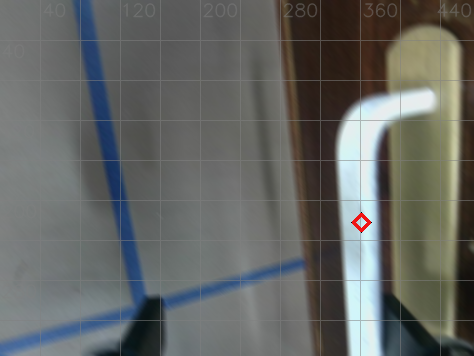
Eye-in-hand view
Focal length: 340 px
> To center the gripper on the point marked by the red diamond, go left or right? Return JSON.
{"answer": "right"}
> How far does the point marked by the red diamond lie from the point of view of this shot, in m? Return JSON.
{"answer_m": 0.127}
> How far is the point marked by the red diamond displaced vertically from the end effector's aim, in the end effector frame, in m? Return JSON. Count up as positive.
{"up_m": 0.045}
